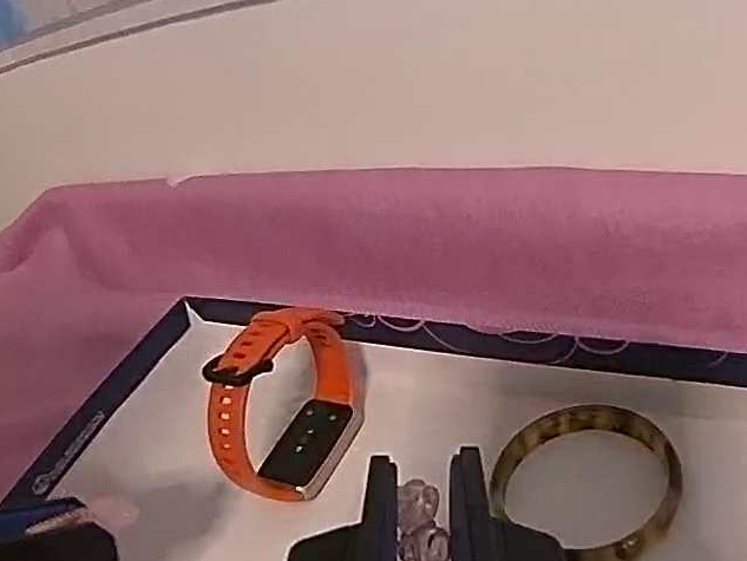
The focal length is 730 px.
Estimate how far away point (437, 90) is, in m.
0.316
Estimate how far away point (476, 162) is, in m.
0.331
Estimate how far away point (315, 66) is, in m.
0.336
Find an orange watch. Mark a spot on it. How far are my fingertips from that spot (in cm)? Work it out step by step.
Where the fingertips would meet: at (422, 498), depth: about 12.9 cm
Orange watch: at (297, 464), depth: about 25.5 cm
Forward = object depth - fingertip depth = 25.5 - 12.9 = 12.6 cm
Right of the fingertips: about -4.4 cm
Down from the fingertips: about 2.3 cm
Total distance = sqrt(forward^2 + right^2 + down^2) = sqrt(12.6^2 + (-4.4)^2 + 2.3^2) = 13.5 cm
